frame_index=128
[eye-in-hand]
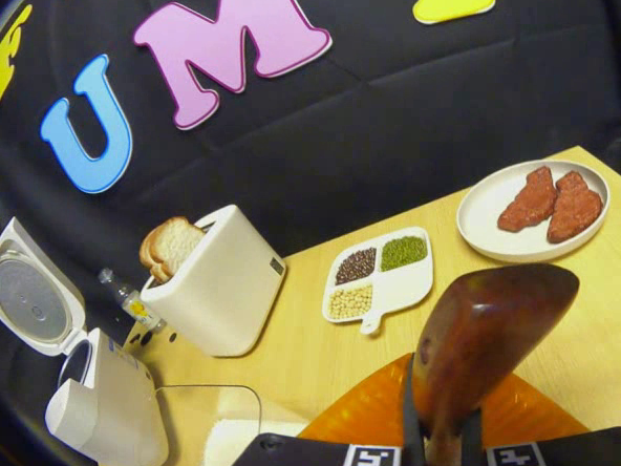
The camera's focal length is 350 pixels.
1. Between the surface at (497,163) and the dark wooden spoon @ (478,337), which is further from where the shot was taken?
The surface at (497,163).
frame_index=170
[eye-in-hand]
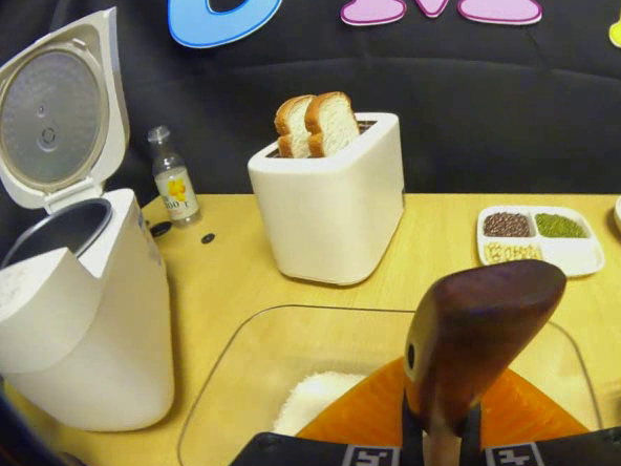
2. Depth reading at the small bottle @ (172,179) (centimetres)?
Approximately 53.6 centimeters.
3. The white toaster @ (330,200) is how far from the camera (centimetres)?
Approximately 31.2 centimeters.
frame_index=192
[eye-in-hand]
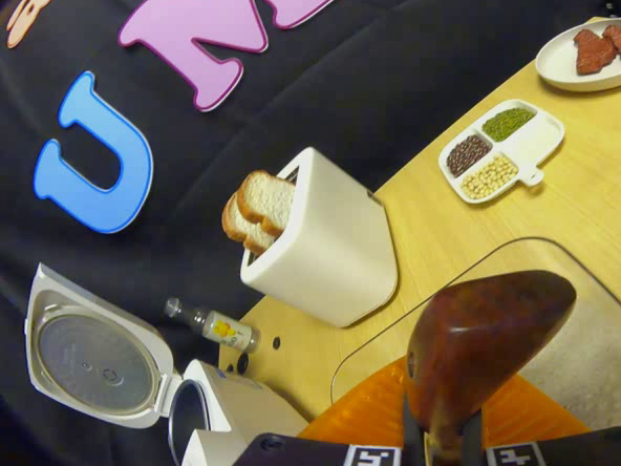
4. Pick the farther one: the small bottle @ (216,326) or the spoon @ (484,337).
The small bottle.
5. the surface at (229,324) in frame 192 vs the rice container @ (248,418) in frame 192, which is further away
The surface at (229,324) in frame 192.
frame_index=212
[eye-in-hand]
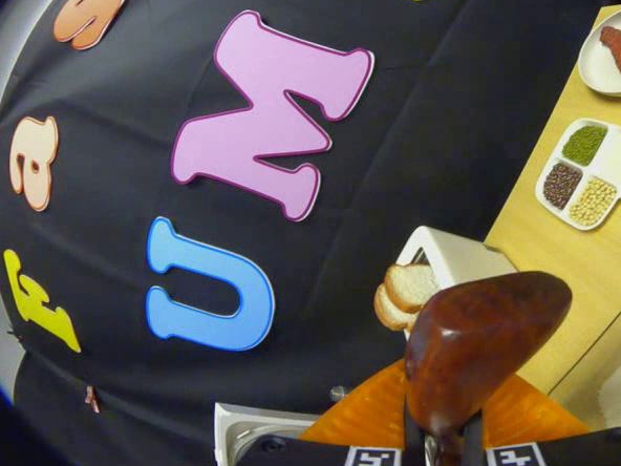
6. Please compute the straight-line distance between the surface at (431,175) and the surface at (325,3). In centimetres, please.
Approximately 43.6 centimeters.
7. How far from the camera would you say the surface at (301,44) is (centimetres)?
Approximately 52.0 centimeters.
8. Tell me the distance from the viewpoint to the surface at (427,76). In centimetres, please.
Approximately 53.0 centimeters.
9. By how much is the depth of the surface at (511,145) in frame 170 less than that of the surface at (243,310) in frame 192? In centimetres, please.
28.1 centimeters.
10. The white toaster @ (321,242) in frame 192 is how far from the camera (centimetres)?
Approximately 33.8 centimeters.
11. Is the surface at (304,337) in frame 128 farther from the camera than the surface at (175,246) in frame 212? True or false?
False.
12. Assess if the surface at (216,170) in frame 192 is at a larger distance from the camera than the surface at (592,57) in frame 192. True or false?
True.
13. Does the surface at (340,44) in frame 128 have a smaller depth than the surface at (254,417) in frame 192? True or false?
False.
